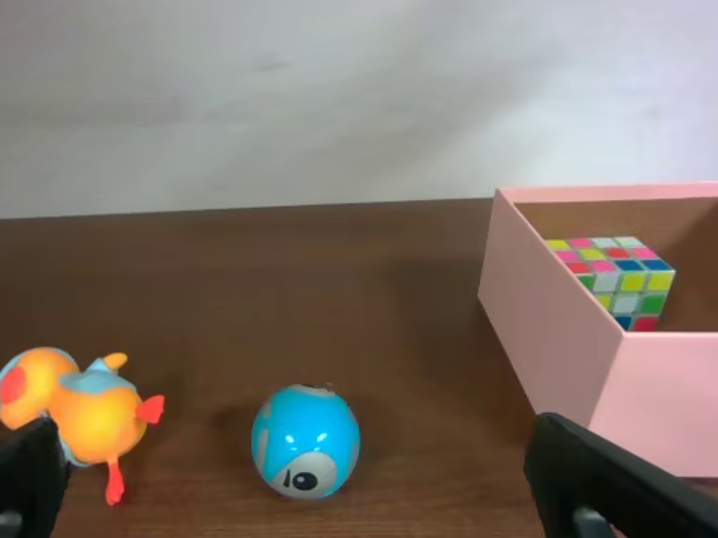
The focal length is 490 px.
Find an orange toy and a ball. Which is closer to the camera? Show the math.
Orange toy: at (91, 402), depth ≈ 27.3 cm
Ball: at (304, 426), depth ≈ 24.4 cm
Comparison: 24.4 < 27.3
Answer: ball
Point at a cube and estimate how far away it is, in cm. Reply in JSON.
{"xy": [614, 263], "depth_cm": 35.5}
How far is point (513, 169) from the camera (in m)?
0.601
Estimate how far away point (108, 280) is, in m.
0.485
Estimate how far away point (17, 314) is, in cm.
43.9
